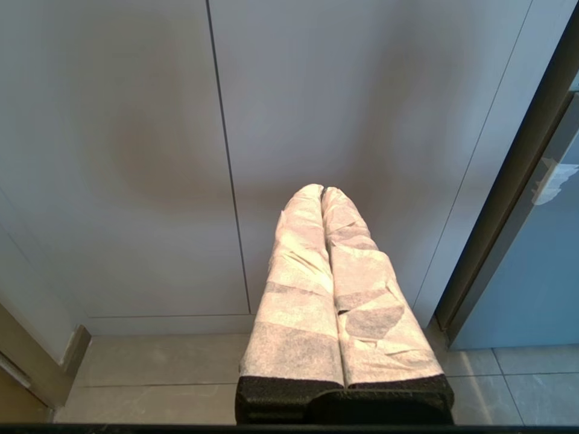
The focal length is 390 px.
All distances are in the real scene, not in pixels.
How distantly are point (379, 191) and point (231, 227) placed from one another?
319mm

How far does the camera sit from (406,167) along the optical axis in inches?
30.39

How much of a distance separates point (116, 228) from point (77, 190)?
0.115 metres

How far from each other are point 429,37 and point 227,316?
82.8 centimetres

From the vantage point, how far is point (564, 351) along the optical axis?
115.7 centimetres

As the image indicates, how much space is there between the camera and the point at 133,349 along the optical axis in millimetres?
1116

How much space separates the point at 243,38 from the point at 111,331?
0.899 metres

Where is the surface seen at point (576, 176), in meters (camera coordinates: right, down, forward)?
(0.494, -0.071, 0.699)

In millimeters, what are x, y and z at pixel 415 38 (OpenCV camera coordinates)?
(186, -267, 602)

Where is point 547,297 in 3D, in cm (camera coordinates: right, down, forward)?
(61.6, 19.3, 96.3)

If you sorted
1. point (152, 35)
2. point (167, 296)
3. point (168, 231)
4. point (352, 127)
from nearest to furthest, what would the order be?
point (152, 35) → point (352, 127) → point (168, 231) → point (167, 296)

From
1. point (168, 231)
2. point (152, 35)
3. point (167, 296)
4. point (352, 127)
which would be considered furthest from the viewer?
point (167, 296)

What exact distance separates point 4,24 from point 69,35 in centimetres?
8.2

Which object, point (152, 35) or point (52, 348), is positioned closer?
point (152, 35)

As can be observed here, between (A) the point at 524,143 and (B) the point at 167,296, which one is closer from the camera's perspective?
(A) the point at 524,143

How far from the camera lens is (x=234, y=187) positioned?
2.556 ft

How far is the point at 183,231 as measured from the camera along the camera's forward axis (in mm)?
854

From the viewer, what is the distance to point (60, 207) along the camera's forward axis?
778 mm

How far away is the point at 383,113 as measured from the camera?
687 mm

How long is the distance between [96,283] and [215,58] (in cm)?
64.2

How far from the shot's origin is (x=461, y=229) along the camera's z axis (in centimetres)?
90.6

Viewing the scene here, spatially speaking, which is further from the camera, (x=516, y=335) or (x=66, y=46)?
(x=516, y=335)

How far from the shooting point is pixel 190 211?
32.09 inches
